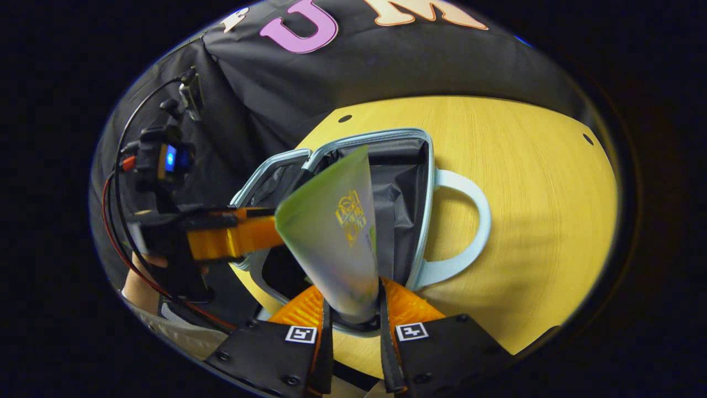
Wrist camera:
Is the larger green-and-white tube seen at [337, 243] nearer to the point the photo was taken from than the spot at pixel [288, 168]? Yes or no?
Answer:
yes
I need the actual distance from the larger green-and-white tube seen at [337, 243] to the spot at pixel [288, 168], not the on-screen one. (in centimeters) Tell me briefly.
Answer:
The larger green-and-white tube seen at [337, 243] and the spot at pixel [288, 168] are 38.2 centimeters apart.
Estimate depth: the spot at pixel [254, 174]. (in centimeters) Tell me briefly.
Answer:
Seen from the camera, the spot at pixel [254, 174] lies at a depth of 40.8 centimeters.
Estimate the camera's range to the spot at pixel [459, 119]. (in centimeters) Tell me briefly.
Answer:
The spot at pixel [459, 119] is at a depth of 31.0 centimeters.
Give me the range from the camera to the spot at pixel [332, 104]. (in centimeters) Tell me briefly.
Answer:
From the viewpoint of this photo, the spot at pixel [332, 104] is 61.3 centimeters away.
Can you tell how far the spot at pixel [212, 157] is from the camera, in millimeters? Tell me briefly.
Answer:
The spot at pixel [212, 157] has a depth from the camera of 660 millimeters.
